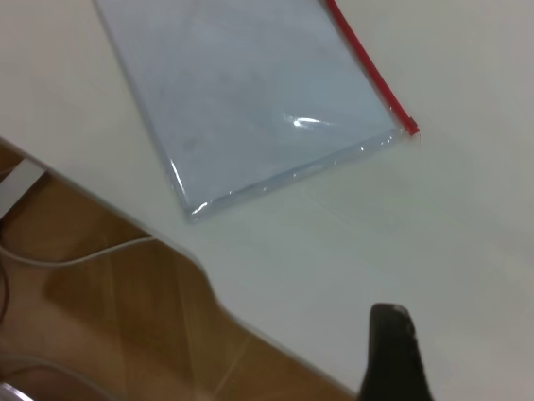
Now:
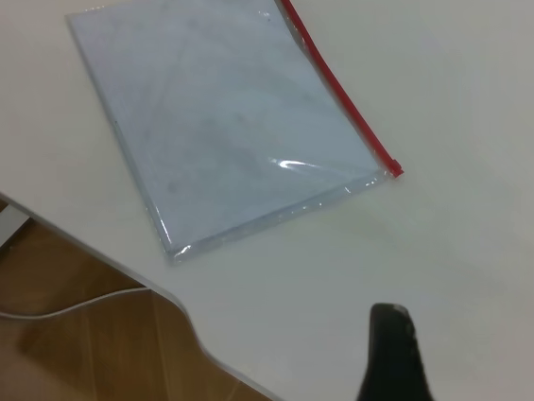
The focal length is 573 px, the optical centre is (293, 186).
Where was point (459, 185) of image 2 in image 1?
[476, 143]
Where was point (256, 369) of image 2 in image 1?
[270, 324]
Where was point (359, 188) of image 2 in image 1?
[374, 147]
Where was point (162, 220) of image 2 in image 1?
[178, 178]
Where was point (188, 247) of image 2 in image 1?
[204, 205]
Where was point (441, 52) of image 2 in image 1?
[463, 3]
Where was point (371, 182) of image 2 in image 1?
[387, 140]
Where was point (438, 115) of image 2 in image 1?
[457, 71]
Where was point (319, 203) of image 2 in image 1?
[334, 162]
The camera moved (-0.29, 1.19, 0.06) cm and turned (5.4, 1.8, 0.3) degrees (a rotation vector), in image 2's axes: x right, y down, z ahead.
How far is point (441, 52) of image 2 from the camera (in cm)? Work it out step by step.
Match in image 1: (463, 3)
Lens distortion: small
With the camera's turn undone = (463, 3) rotated by (-5.4, -1.8, -0.3) degrees = (439, 61)
Parallax in y = 61 − 52 = 9 px, too small to triangulate
Estimated depth ≈ 65.2 cm
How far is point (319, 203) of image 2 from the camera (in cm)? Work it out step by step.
Match in image 1: (334, 162)
Lens distortion: small
With the camera's turn undone = (334, 162) rotated by (-5.4, -1.8, -0.3) degrees = (316, 216)
Parallax in y = 216 − 203 = 13 px
Pixels from centre = 216 − 186 = 30 px
Depth = (focal length × move down − pixels from centre × move ahead) / parallax = (573 × 1.19 − 30 × 0.06) / 13 = (681.87 − 1.8) / 13 = 680.07 / 13 = 52.3 cm
